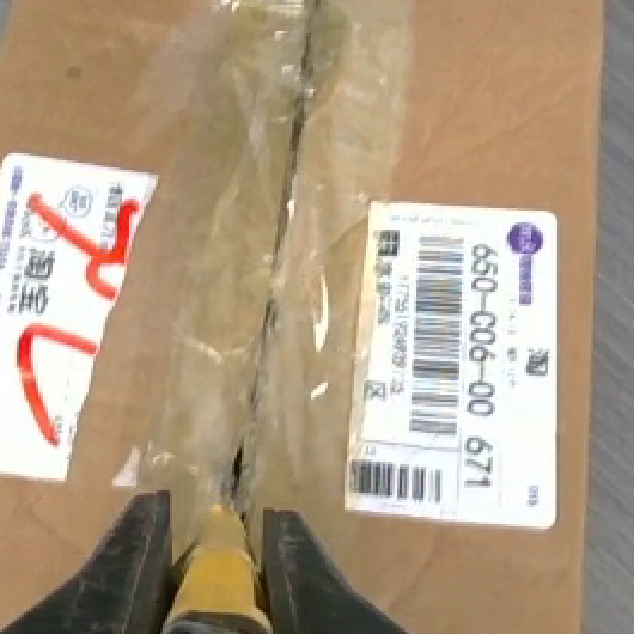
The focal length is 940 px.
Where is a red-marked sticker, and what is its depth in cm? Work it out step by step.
Pixel: (51, 317)
Endpoints: (21, 478), (80, 163)
Size in the image = sqrt((80 - 21)^2 + (478 - 163)^2) = 320 px
Real size ≈ 7.4 cm
Depth = focal length * real size / size in the image = 940 * 7.4 / 320 = 21.7 cm
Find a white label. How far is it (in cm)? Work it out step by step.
Pixel: (455, 364)
Endpoints: (358, 356), (558, 372)
Size in the image = sqrt((558 - 358)^2 + (372 - 356)^2) = 201 px
Real size ≈ 4.5 cm
Depth = focal length * real size / size in the image = 940 * 4.5 / 201 = 21.0 cm
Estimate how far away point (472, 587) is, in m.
0.194
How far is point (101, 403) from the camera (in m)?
0.202
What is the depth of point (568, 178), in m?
0.221
